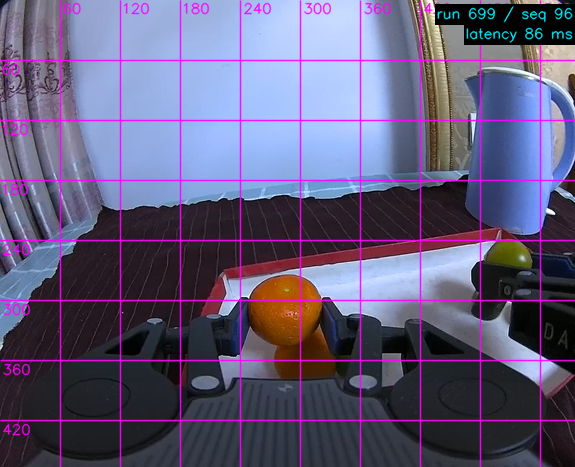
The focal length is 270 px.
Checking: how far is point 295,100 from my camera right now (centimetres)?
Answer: 68.9 centimetres.
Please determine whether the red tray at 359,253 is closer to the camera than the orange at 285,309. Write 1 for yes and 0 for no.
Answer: 0
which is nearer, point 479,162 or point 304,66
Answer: Point 479,162.
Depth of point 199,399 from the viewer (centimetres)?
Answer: 5.3 centimetres.
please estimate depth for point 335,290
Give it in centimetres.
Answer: 24.8 centimetres.
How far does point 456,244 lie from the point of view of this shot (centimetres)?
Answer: 24.3 centimetres.
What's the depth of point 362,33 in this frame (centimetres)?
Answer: 55.7 centimetres.
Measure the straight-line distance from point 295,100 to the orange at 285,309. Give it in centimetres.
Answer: 70.4 centimetres.
